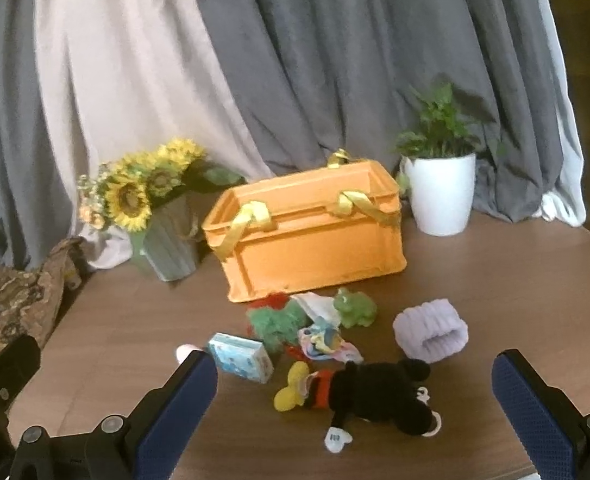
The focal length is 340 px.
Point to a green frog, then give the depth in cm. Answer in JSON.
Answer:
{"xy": [356, 307], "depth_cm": 41.4}

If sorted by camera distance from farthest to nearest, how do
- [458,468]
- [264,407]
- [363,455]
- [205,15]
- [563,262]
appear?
[205,15]
[563,262]
[264,407]
[363,455]
[458,468]

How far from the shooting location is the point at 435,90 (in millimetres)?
558

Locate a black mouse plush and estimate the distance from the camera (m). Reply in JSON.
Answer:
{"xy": [376, 399], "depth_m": 0.277}

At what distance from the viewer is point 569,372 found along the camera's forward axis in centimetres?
25.3

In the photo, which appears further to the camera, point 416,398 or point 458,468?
point 416,398

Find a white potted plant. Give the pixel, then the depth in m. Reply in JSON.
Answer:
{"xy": [444, 189], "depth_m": 0.525}

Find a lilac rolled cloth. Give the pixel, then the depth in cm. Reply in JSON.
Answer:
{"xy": [432, 334], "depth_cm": 32.1}

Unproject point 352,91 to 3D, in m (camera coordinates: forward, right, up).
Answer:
(0.581, 0.100, 0.281)

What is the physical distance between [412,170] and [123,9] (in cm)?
71.3

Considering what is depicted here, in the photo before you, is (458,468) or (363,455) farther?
(363,455)

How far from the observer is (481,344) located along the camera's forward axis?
0.336 meters

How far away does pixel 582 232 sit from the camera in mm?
466

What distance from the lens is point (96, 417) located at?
365 mm

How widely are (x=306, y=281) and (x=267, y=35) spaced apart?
46.2cm

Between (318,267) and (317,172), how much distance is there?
0.195m

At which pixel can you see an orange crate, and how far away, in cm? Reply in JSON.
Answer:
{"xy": [308, 238], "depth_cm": 48.1}

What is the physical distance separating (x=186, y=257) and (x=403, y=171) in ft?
1.479

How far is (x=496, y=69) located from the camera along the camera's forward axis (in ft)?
1.519

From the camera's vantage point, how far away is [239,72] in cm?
63.3

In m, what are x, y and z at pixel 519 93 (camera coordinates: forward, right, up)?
(0.436, 0.368, 0.260)

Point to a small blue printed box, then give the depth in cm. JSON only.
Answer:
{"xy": [240, 358], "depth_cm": 36.2}

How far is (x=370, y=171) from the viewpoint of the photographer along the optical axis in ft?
1.923
